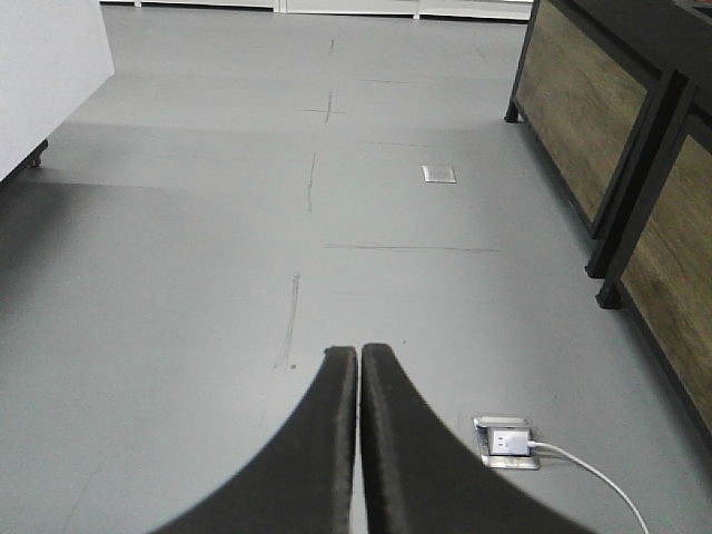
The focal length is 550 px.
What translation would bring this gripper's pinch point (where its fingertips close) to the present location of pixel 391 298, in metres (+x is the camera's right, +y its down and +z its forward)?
(0.096, 0.103, 1.389)

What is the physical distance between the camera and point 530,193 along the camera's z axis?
1.993 metres

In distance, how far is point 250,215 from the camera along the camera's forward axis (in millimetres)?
1798

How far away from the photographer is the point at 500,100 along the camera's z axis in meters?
2.676

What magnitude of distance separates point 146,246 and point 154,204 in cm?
23.2

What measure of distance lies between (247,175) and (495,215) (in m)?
0.889

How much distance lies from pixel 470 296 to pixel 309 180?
2.526ft

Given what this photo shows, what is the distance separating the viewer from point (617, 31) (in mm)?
1424

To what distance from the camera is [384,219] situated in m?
1.817

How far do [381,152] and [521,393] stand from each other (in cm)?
119.7

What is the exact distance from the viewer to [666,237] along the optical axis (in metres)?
1.237

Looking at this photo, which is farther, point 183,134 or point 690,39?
point 183,134

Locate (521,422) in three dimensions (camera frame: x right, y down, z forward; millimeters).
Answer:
(358, 372, 1203)

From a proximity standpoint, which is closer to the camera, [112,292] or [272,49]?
[112,292]

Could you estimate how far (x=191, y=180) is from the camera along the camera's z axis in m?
1.956

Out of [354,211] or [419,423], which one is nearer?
[419,423]

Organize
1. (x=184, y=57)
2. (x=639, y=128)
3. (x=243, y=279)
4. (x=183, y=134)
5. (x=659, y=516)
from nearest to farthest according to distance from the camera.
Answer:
(x=659, y=516) < (x=639, y=128) < (x=243, y=279) < (x=183, y=134) < (x=184, y=57)

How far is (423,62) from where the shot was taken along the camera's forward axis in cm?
306.6

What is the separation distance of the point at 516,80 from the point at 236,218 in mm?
1372

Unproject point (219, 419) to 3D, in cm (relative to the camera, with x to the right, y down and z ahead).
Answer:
(-29.0, 36.1, 118.1)

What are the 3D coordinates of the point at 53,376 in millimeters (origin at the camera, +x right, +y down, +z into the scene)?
(-677, 283, 1250)

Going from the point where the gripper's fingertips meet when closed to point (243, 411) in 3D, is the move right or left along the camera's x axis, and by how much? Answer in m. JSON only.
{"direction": "left", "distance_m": 0.245}

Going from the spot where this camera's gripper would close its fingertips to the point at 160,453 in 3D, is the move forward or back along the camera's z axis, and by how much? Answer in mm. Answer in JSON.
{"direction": "forward", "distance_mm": 993}

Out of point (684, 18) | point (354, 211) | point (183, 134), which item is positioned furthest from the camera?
point (183, 134)

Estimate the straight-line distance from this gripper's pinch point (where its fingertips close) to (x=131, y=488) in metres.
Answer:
1.106

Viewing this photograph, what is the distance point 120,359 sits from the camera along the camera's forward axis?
4.248ft

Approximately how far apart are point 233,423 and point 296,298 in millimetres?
407
